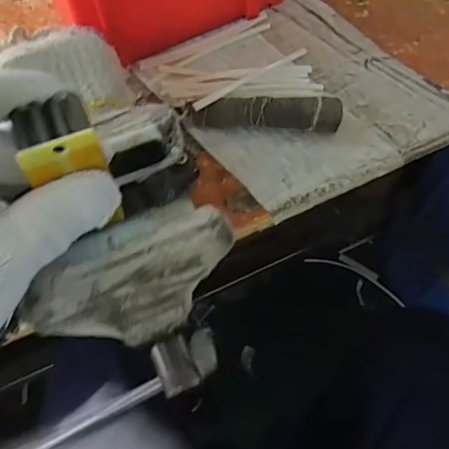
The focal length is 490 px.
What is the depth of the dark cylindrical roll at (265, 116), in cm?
40.8
